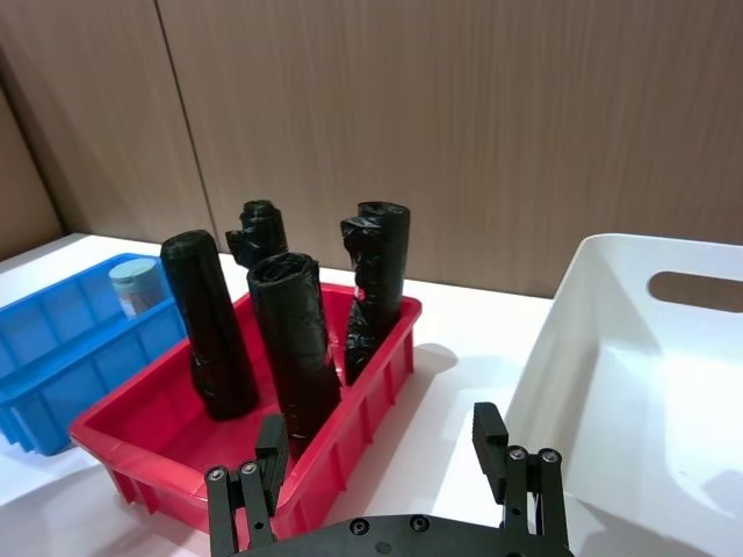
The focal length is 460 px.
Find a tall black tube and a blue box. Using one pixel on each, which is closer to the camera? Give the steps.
Tall black tube: at (221, 364), depth ~ 37.2 cm
Blue box: at (67, 342), depth ~ 53.1 cm
Depths: 37.2 < 53.1
Closer: tall black tube
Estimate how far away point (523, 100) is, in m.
0.455
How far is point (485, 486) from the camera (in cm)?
31.6
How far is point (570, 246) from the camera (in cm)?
50.1
